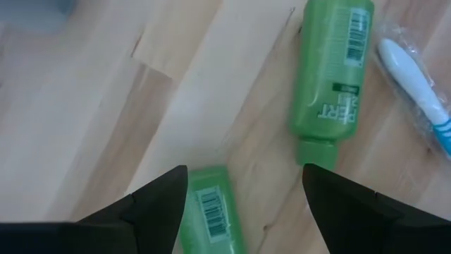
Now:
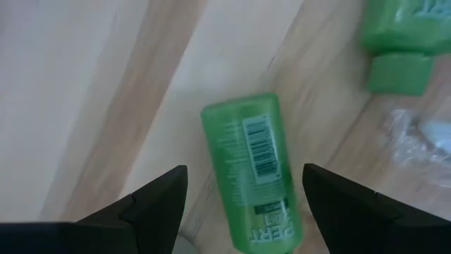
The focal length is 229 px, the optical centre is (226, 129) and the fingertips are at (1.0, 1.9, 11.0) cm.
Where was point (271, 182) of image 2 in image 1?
[222, 241]
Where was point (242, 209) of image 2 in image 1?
out of view
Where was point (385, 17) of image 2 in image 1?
[301, 115]
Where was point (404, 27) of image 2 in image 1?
[312, 123]
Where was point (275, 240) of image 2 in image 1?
out of view
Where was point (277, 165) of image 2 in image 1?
[226, 227]
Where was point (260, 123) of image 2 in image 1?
[212, 193]
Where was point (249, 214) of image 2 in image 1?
out of view
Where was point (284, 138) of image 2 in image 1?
[234, 203]
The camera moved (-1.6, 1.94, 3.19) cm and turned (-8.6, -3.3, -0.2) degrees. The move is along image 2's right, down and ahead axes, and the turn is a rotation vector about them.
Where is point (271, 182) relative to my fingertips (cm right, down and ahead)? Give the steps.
In image 1: (222, 241)
Lens distortion: small
Corrected for the turn = (222, 241) rotated by (8.6, 3.3, 0.2) degrees = (235, 201)
Parallax in x = 235 - 271 = -36 px
Pixels from centre = 235 - 226 = 9 px
Depth = (focal length × move right - pixels from centre × move ahead) / parallax = (229 × (-1.6) - 9 × 3.19) / (-36) = (-366.4 - 28.71) / (-36) = -395.11 / (-36) = 11.0 cm
Right of the camera = (x - centre x) × depth / focal length = (271 - 226) × 11.0 / 229 = 2.2 cm
Down from the camera = (y - centre y) × depth / focal length = (182 - 129) × 11.0 / 229 = 2.5 cm
From the fingertips = (right, down, depth) - fingertips = (2.2, 2.5, 11.0) - (1.0, 1.9, 11.0) = (1.2, 0.6, 0.0) cm
Between the fingers? yes
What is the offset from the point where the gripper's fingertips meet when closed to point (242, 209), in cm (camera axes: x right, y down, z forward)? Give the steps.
In image 1: out of view, so can't triangulate
Depth ≈ 11.1 cm
Right of the camera = (x - centre x) × depth / focal length = (242 - 226) × 11.1 / 229 = 0.8 cm
Down from the camera = (y - centre y) × depth / focal length = (209 - 129) × 11.1 / 229 = 3.9 cm
From the fingertips = (right, down, depth) - fingertips = (0.8, 3.9, 11.1) - (1.0, 1.9, 11.0) = (-0.2, 2.0, 0.1) cm
Between the fingers? no
